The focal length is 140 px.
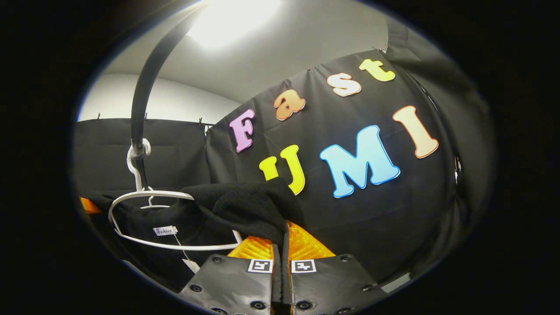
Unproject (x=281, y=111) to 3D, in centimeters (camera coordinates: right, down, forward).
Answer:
(-0.4, -37.6, 88.8)

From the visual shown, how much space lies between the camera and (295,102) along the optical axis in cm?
83.9

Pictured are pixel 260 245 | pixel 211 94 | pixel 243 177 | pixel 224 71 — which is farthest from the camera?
pixel 211 94

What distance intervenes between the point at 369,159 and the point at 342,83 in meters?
0.547

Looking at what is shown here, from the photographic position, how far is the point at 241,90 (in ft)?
7.901

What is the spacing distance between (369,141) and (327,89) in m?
0.448

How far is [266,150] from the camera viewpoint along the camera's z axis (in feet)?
2.937

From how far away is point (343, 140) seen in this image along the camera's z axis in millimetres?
646

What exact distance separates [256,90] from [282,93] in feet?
6.412

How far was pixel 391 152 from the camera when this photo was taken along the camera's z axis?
494mm

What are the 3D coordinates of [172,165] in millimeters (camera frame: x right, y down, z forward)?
(-884, 39, 884)

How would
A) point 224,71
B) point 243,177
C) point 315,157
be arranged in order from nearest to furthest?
1. point 315,157
2. point 243,177
3. point 224,71

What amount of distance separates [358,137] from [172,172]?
1.299 metres

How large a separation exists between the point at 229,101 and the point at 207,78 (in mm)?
807

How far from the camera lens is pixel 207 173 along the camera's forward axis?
1108mm

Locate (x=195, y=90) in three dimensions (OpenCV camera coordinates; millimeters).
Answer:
(-1668, -1553, 2013)

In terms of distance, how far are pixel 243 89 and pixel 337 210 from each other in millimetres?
2802

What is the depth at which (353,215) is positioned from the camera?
21.52 inches

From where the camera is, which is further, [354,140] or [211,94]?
[211,94]

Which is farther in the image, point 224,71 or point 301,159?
point 224,71

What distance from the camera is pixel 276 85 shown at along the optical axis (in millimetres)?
953

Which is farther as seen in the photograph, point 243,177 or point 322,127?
point 243,177

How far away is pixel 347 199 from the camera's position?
584mm
